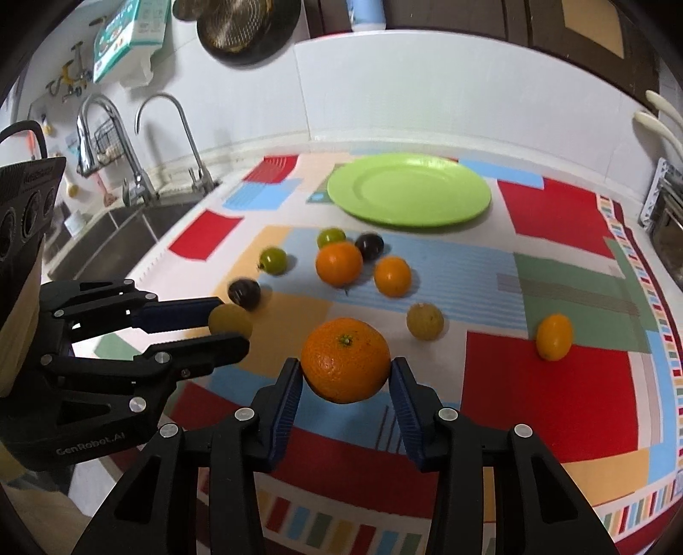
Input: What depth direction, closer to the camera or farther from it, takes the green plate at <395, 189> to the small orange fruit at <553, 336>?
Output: Closer.
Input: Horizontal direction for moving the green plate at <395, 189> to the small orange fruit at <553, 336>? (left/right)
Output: Right.
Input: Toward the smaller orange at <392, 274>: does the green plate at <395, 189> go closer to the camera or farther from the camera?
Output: Closer.
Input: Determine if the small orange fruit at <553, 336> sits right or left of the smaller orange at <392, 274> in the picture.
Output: Right.
